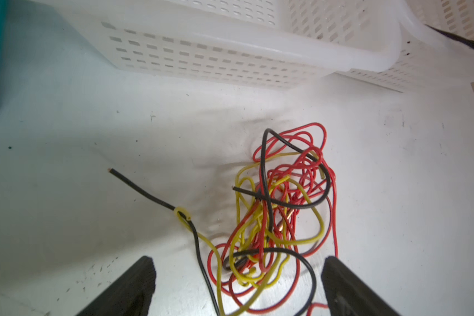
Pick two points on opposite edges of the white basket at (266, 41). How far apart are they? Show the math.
Real size ≈ 22.6 cm
Edge pixels: (90, 42), (400, 42)
Size in the image = 400 - 90 = 310 px
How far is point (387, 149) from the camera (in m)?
0.279
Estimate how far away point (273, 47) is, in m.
0.103
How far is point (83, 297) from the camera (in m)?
0.136
